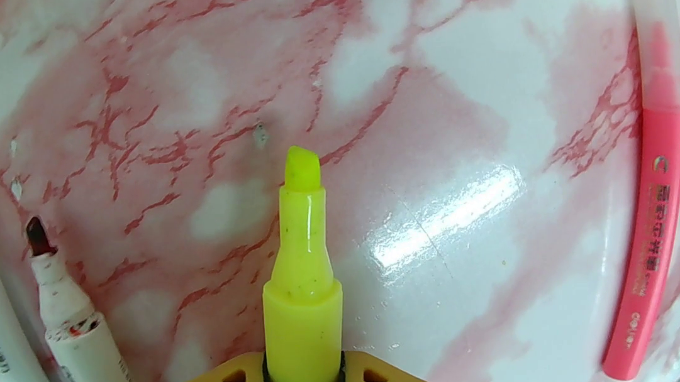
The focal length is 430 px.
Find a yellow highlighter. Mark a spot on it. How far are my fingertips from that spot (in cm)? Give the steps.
Where the fingertips would meet: pixel (281, 356), depth ≈ 9.2 cm
Yellow highlighter: pixel (302, 289), depth ≈ 7.4 cm
Forward = object depth − fingertip depth = 7.4 − 9.2 = -1.8 cm
Right of the fingertips ≈ 0.5 cm
Down from the fingertips ≈ -2.3 cm
Total distance = √(forward² + right² + down²) = √((-1.8)² + 0.5² + (-2.3)²) = 3.0 cm
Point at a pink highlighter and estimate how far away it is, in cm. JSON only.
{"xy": [655, 239], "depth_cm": 9.0}
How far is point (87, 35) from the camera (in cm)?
7.7
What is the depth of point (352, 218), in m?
0.089
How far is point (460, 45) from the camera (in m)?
0.086
